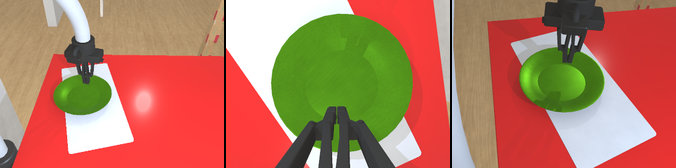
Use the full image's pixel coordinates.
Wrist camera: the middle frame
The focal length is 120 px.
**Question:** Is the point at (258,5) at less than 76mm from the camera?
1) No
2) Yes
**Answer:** 1

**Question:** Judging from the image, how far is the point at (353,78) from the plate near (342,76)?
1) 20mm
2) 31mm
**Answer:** 1

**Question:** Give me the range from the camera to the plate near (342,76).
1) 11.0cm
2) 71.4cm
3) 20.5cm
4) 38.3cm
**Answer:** 3

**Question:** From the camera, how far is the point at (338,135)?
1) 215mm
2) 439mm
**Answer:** 1

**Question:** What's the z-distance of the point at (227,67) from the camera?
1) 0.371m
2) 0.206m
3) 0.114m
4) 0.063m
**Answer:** 2

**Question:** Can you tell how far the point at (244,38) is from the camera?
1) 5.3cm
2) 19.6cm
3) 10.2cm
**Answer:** 2

